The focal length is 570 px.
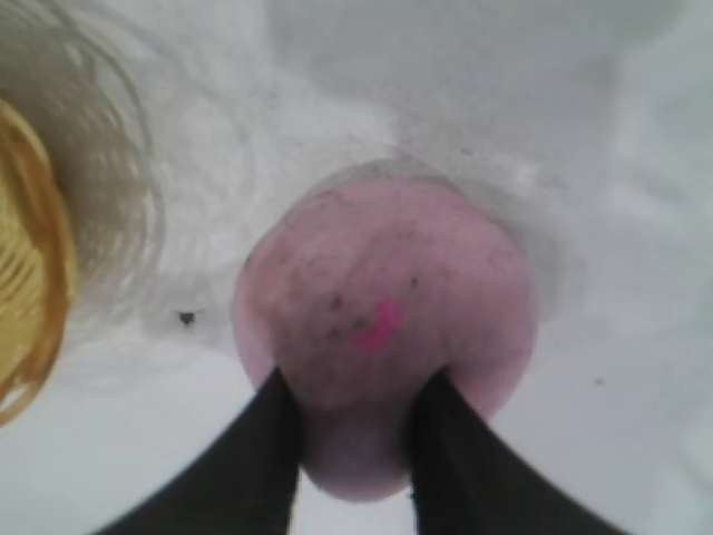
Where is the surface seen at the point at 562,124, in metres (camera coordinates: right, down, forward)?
(0.041, -0.027, 0.117)

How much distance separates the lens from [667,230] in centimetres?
11.9

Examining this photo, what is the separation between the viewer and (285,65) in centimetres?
12.4

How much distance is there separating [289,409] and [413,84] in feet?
0.230

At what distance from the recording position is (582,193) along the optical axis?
0.120 m

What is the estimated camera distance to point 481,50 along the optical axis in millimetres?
116

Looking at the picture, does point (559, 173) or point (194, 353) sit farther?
point (194, 353)

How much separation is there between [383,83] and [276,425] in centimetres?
7.3

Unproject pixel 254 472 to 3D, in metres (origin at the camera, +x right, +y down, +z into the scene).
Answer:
(-0.015, 0.030, 0.080)

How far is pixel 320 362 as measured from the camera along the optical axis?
102 mm

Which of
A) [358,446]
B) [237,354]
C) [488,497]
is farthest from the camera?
[237,354]

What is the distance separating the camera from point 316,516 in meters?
0.164

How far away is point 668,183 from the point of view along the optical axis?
0.116 meters

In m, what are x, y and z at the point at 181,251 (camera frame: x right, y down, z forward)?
(-0.045, -0.001, 0.144)

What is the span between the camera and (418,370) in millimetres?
103

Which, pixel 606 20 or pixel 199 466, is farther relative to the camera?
pixel 606 20

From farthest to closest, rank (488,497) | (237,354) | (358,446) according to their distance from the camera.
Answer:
(237,354) → (358,446) → (488,497)

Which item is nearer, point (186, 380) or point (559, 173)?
point (559, 173)

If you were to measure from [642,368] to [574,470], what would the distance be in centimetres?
3.2

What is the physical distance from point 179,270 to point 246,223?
0.91 inches

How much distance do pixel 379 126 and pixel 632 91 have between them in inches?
1.99

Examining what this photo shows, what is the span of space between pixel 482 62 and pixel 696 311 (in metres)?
0.070

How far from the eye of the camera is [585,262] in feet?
0.410
